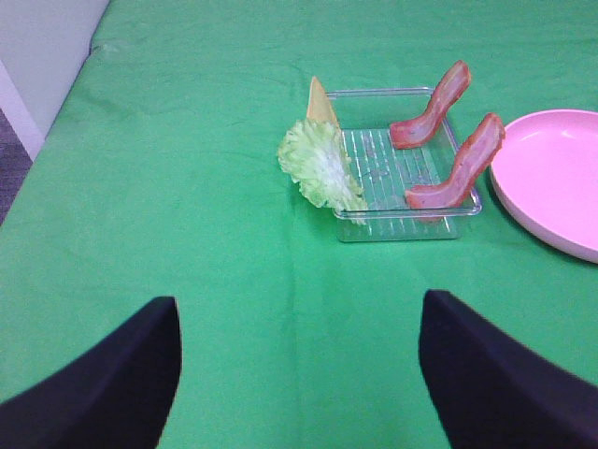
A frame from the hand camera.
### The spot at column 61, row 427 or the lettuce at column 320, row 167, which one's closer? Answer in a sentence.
That would be the spot at column 61, row 427.

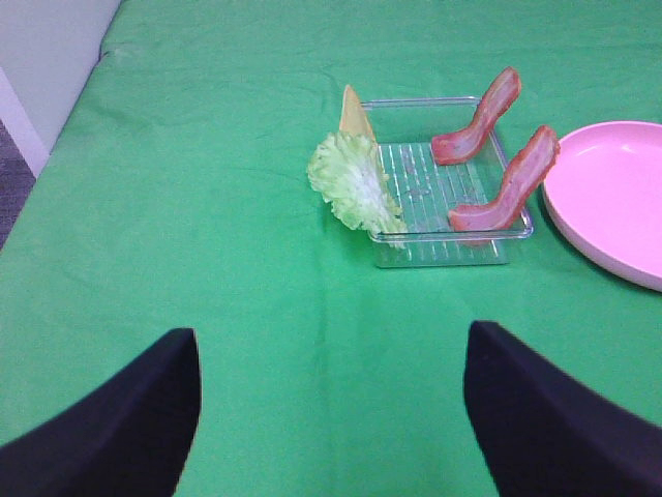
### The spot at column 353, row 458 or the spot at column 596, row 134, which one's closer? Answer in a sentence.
That would be the spot at column 353, row 458.

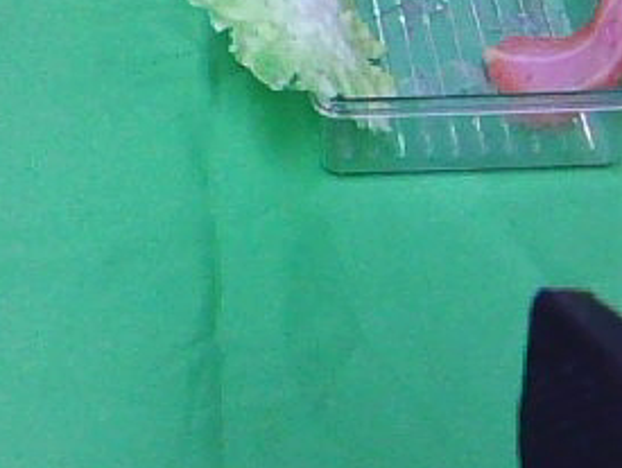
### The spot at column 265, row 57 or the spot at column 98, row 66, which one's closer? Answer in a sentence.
That would be the spot at column 265, row 57.

